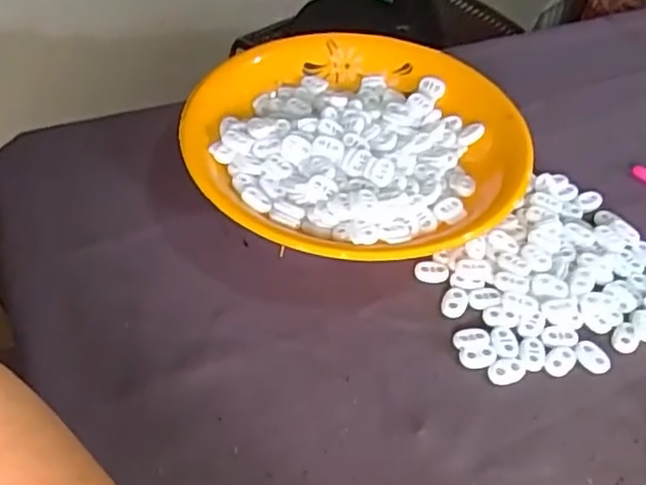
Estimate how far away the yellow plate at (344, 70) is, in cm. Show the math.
Opposite edges: (179, 148), (533, 148)
Physical size ≈ 25.7 cm
Apparent size = 533 − 179 = 354 px
Focal length ≈ 650 px
Depth = focal length × physical size / apparent size = 650 × 25.7 / 354 = 47.2 cm
